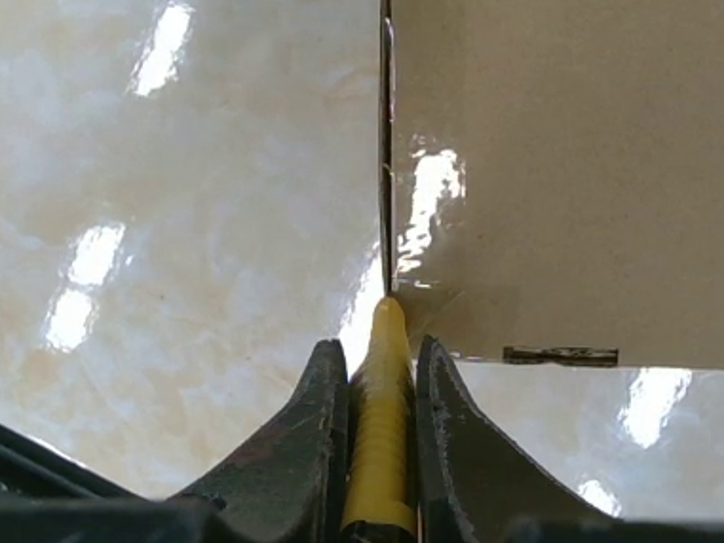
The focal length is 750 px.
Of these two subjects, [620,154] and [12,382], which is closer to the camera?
[620,154]

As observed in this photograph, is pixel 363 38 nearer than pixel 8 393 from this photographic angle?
Yes

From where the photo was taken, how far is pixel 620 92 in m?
0.186

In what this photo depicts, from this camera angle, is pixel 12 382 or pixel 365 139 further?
pixel 12 382

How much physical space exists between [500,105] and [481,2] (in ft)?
0.090

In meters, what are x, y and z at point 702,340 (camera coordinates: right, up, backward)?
(0.089, -0.018, -0.189)

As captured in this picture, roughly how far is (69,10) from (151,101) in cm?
4.3

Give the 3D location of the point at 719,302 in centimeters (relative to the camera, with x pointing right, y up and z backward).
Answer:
(9.3, -0.8, -18.7)

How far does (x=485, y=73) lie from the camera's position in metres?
0.195

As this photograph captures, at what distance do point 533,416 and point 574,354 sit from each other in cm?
5.9

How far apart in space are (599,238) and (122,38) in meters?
0.176

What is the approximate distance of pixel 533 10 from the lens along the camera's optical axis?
19.0cm

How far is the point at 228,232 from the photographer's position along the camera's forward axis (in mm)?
262

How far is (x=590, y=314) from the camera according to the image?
0.195m

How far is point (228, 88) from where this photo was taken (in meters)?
0.255

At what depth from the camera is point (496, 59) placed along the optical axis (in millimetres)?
193

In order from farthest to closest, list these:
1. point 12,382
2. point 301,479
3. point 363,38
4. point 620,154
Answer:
point 12,382
point 363,38
point 620,154
point 301,479

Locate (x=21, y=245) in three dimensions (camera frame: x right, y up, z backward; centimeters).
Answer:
(-12.3, 0.9, -27.8)

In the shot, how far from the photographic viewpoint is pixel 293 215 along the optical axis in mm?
257

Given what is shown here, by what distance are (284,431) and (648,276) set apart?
122mm

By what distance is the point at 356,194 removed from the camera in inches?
9.90

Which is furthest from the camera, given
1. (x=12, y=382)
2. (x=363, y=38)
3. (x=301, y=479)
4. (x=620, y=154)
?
(x=12, y=382)

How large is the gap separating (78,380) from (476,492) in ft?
0.761
